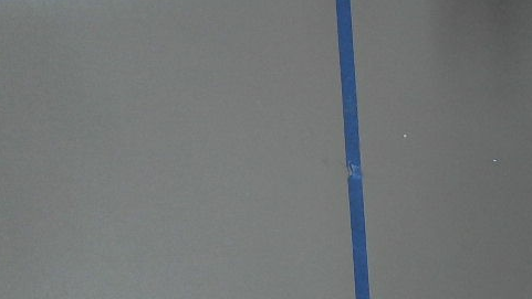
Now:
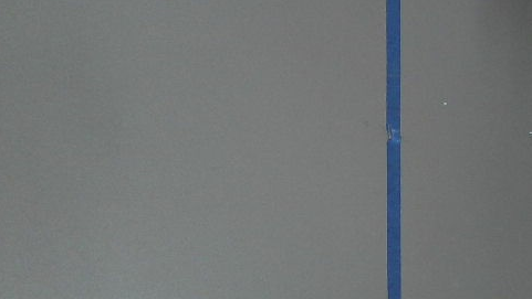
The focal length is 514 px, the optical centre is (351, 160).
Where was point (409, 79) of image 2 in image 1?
[367, 113]
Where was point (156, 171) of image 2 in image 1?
[110, 224]
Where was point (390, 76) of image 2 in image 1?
[347, 111]
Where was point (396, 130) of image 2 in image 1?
[357, 166]
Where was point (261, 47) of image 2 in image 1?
[211, 89]
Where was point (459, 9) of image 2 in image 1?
[414, 38]
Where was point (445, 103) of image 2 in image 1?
[405, 135]
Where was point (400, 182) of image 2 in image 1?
[364, 219]
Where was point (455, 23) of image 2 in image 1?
[410, 53]
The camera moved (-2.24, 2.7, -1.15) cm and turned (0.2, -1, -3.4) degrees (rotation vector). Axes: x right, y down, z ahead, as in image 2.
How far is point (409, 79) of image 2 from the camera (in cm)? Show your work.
In image 1: (367, 113)
Lens distortion: small
Corrected for the turn = (367, 113) rotated by (-0.2, 1, 3.4) degrees = (379, 116)
Parallax in y = 116 − 79 = 37 px
Pixels from centre = 116 − 160 = -44 px
Depth = (focal length × move down − pixels from centre × move ahead) / parallax = (514 × 2.7 − (-44) × (-1.15)) / 37 = (1387.8 − 50.6) / 37 = 1337.2 / 37 = 36.1 cm
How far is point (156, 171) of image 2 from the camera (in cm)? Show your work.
In image 1: (110, 224)
Lens distortion: small
Corrected for the turn = (110, 224) rotated by (-0.2, 1, 3.4) degrees = (117, 211)
Parallax in y = 211 − 171 = 40 px
Pixels from centre = 211 − 160 = 51 px
Depth = (focal length × move down − pixels from centre × move ahead) / parallax = (514 × 2.7 − 51 × (-1.15)) / 40 = (1387.8 − (-58.65)) / 40 = 1446.45 / 40 = 36.2 cm
